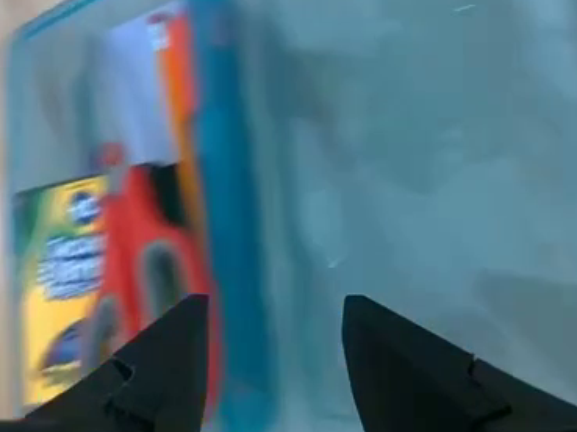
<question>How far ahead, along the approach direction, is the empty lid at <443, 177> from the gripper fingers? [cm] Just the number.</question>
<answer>8.3</answer>
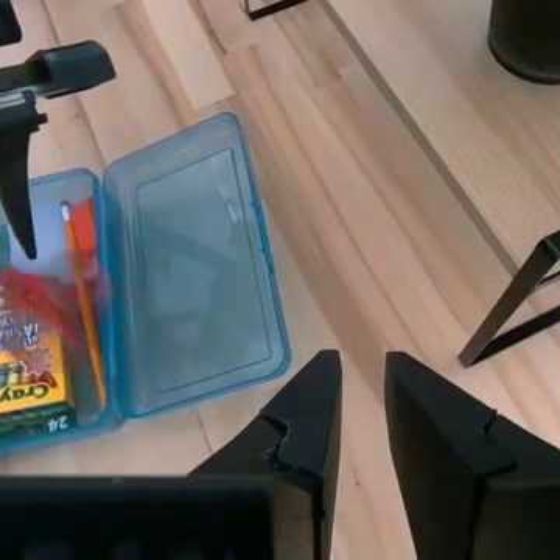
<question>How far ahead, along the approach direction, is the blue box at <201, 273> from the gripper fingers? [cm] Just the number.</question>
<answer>28.8</answer>
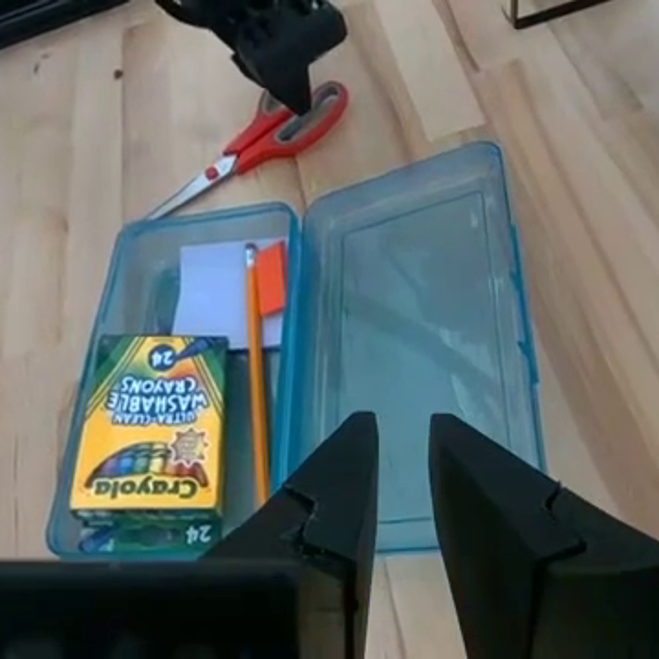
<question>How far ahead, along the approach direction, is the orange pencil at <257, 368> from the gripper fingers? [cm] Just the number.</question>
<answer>22.4</answer>
